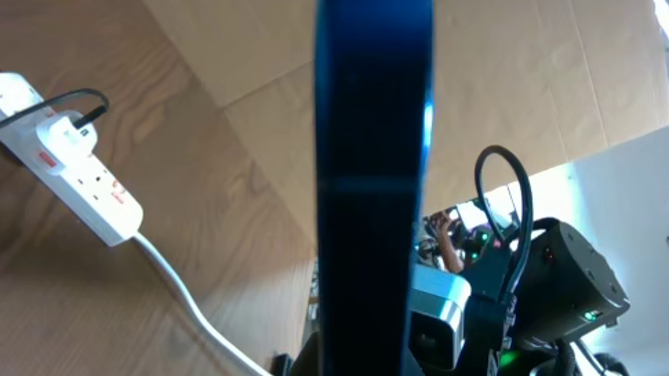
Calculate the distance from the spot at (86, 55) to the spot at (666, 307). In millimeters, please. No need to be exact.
roughly 5508 mm
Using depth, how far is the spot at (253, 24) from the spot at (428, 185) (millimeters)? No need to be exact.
roughly 468 mm
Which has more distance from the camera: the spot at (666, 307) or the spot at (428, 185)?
I think the spot at (666, 307).
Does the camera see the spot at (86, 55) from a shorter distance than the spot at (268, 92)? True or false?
true
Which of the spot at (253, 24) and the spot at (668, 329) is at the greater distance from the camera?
Looks like the spot at (668, 329).
